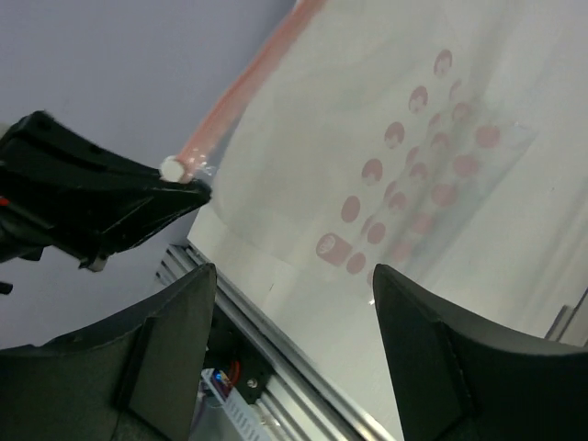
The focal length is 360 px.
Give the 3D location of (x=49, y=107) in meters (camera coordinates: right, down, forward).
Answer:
(-0.397, -0.186, 0.569)

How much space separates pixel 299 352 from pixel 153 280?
1.501ft

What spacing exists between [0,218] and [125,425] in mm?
219

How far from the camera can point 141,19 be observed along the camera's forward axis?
0.60 meters

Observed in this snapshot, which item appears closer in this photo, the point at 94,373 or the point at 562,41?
the point at 94,373

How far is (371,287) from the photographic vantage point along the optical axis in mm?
463

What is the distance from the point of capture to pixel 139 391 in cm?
7.8

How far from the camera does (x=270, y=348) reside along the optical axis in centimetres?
55.2

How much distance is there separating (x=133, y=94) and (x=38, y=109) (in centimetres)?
15.0

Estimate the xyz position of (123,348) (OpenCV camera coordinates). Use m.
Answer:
(-0.035, 0.025, 0.071)

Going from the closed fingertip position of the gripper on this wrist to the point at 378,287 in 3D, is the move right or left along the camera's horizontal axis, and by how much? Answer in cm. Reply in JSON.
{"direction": "right", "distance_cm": 3.4}

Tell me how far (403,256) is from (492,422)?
39.2cm

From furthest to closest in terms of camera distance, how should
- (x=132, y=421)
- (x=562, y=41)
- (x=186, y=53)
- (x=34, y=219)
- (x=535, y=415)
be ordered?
(x=186, y=53), (x=562, y=41), (x=34, y=219), (x=132, y=421), (x=535, y=415)

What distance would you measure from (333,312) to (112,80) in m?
0.53

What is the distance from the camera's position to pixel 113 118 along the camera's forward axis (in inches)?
25.04

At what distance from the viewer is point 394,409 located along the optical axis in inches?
16.07

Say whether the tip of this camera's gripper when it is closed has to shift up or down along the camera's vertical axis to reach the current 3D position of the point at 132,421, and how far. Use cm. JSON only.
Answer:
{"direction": "down", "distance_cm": 2.2}

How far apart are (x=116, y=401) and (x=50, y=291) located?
767 mm

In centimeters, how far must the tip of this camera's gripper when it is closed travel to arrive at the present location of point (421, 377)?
6.8

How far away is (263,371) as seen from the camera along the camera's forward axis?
1.763 feet

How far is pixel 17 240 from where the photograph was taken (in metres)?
0.24

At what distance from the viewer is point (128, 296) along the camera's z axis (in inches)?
31.41

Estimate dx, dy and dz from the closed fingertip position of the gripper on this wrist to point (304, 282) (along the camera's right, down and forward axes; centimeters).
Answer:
(1.2, 6.7, 38.7)

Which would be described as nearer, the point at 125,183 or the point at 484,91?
the point at 125,183

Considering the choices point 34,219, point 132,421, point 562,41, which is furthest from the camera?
point 562,41

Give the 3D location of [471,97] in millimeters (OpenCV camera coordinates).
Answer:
(212, -155, 436)
